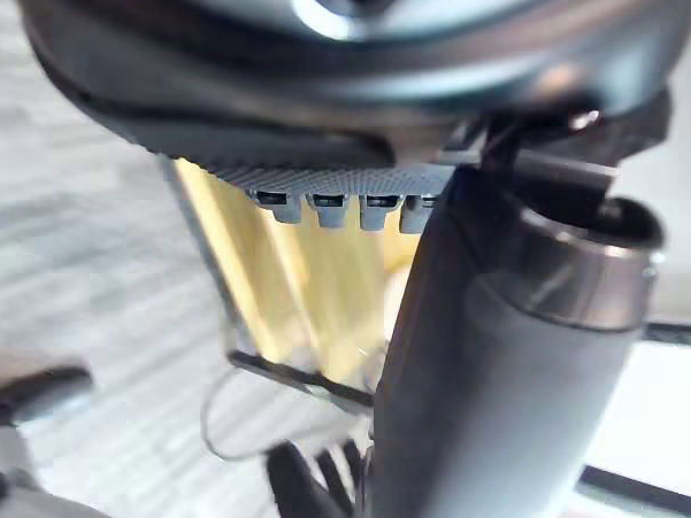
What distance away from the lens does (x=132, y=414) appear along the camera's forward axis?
580mm

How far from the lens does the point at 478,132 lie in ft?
0.161

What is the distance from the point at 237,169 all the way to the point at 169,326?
2.099 feet

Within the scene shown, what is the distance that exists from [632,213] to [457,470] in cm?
5.2

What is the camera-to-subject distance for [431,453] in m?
0.064

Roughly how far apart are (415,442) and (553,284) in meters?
0.043

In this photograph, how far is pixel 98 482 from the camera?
0.544m

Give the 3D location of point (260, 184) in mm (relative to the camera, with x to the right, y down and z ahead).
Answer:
(-19, -17, 80)

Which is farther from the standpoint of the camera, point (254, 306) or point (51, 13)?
point (254, 306)

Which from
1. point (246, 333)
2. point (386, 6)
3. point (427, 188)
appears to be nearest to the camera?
point (386, 6)

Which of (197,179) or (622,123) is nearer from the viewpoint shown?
(622,123)

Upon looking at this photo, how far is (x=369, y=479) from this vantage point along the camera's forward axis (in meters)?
0.085

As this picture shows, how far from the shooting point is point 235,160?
0.063 meters

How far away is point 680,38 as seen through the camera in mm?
40

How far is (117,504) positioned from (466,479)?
2.425ft

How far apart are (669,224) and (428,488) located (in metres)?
0.423

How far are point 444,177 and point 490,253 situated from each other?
24mm

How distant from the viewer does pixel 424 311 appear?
61mm

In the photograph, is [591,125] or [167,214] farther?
[167,214]

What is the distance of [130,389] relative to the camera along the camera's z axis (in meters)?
0.580

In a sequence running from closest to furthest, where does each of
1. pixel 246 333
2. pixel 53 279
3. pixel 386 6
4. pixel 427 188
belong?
pixel 386 6 < pixel 427 188 < pixel 53 279 < pixel 246 333

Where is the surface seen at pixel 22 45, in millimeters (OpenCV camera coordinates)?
(-443, -293, 487)

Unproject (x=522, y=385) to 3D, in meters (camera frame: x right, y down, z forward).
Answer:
(0.027, 0.019, 0.050)
